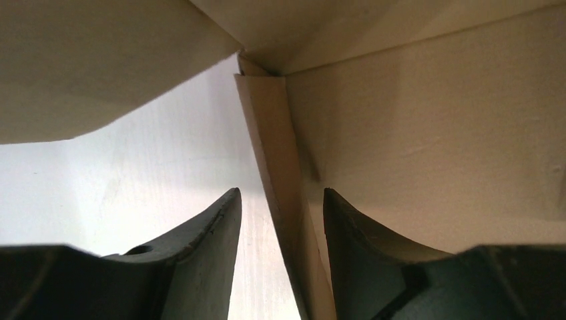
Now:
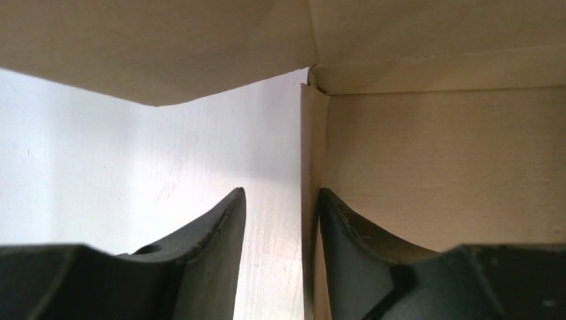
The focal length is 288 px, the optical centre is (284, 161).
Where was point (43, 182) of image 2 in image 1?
out of view
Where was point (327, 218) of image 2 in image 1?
on the gripper
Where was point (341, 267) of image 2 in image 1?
on the gripper
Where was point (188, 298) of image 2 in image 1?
on the gripper
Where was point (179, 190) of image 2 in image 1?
[126, 186]
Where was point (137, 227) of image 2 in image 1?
[89, 233]
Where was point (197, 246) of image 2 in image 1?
on the gripper
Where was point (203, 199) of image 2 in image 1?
[154, 191]
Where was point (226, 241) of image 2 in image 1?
on the gripper
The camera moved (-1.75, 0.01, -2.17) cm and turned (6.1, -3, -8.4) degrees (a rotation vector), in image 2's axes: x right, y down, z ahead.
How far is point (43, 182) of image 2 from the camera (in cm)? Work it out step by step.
In image 1: out of view, so can't triangulate
Depth by eye ~ 22.5 cm
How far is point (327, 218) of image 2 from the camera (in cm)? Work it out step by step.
In image 1: it moves with the camera, so can't triangulate
Depth by eye ~ 11.4 cm
